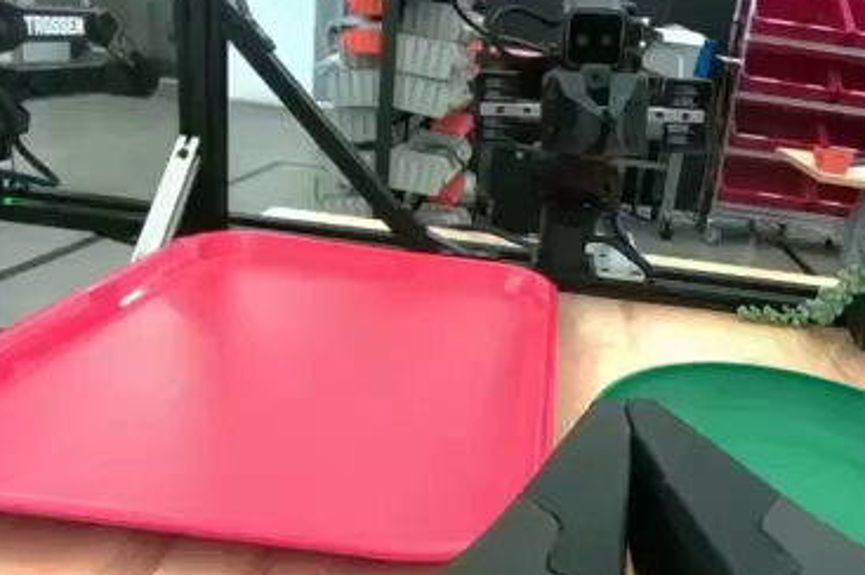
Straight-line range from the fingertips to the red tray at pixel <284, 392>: 418 mm.
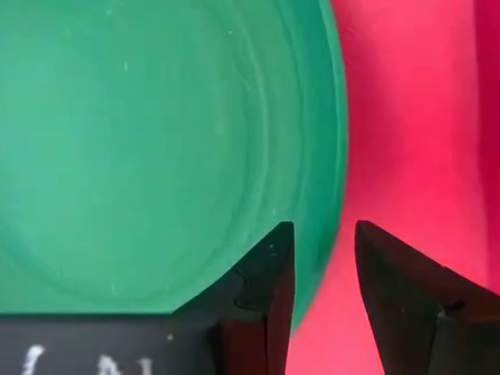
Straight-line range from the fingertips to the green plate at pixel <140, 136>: 96 mm.
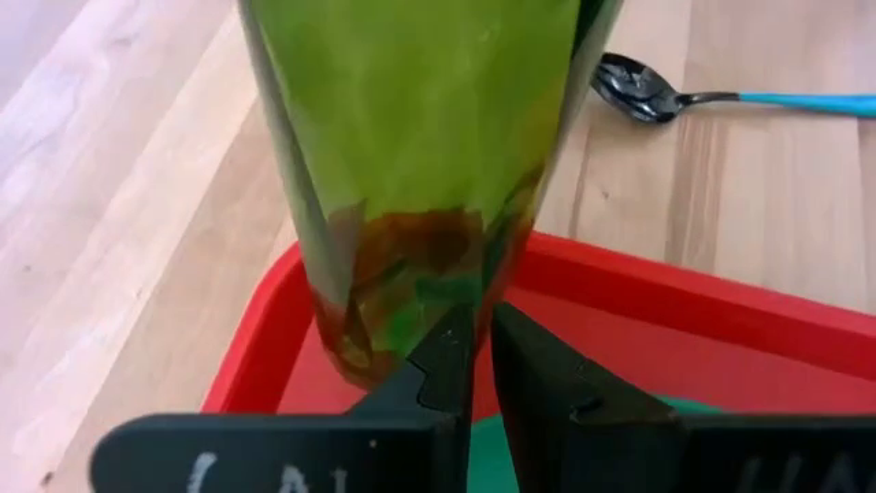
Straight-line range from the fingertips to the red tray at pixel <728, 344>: 141 mm.
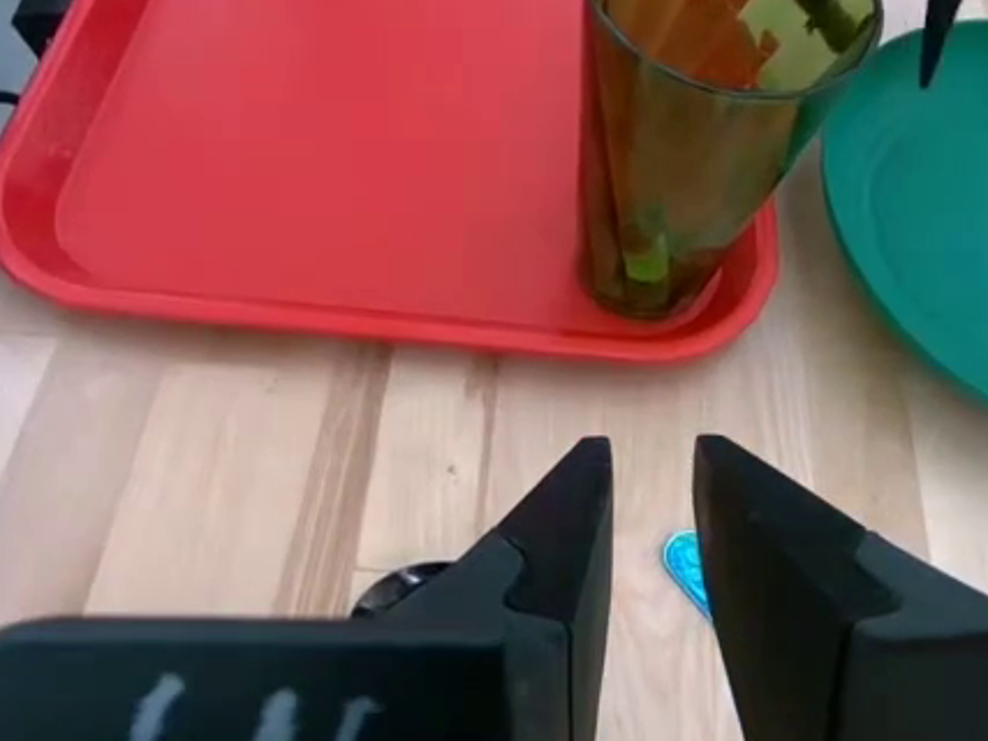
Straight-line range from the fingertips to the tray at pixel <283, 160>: 313 mm.
